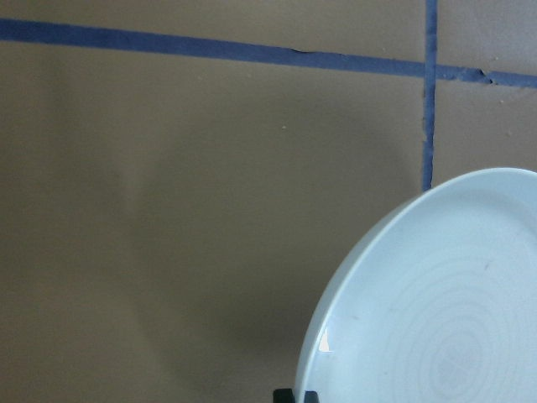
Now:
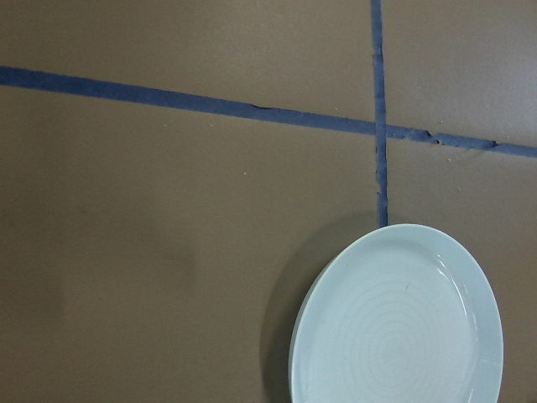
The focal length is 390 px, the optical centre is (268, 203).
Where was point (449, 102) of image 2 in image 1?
[506, 35]
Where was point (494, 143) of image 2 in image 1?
out of view
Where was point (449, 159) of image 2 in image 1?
[501, 101]
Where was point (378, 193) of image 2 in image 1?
[424, 142]
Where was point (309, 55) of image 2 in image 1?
out of view
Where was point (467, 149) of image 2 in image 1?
[522, 88]
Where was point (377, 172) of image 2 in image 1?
[423, 119]
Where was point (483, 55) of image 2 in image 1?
out of view
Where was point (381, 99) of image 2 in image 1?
[431, 34]
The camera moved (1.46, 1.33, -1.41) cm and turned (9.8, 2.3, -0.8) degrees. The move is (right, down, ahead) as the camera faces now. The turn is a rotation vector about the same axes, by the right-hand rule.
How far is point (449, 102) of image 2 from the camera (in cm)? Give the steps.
In image 1: (506, 35)
Lens distortion: small
Without the rotation = (506, 35) rotated by (-9.8, -2.3, 0.8) degrees = (475, 115)
Shift in x = 475 - 449 = 26 px
Pixels from centre = 475 - 268 = 207 px
Depth = (focal length * move right - pixels from centre * move ahead) / shift = (390 * 1.46 - 207 * (-1.41)) / 26 = (569.4 - (-291.87)) / 26 = 861.27 / 26 = 33.1 cm
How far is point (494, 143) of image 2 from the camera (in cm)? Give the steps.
In image 1: out of view, so can't triangulate
Depth by eye: about 34.2 cm
